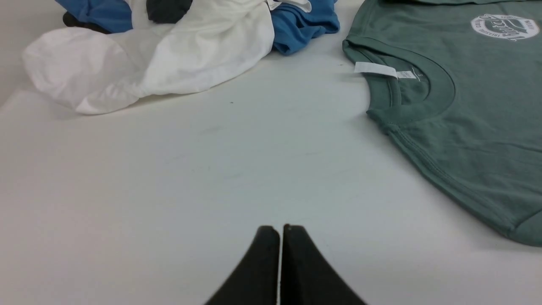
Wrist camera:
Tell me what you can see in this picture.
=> A green garment with a pale printed emblem lies on a white surface, with a bunch of white, blue and black cloth at the upper left and the dark tips of your gripper at the bottom.
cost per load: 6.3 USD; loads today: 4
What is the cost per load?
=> 6.3 USD
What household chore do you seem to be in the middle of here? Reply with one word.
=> Laundry
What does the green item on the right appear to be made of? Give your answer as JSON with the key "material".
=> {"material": "fabric"}
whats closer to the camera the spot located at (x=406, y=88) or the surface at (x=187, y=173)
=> The surface at (x=187, y=173)
